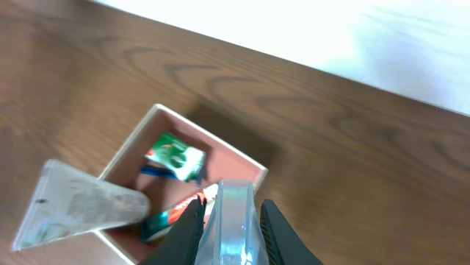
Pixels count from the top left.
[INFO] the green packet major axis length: 4 inches.
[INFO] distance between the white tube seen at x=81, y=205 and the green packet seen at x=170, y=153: 6 inches.
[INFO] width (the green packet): 2 inches.
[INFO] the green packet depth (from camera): 15 inches.
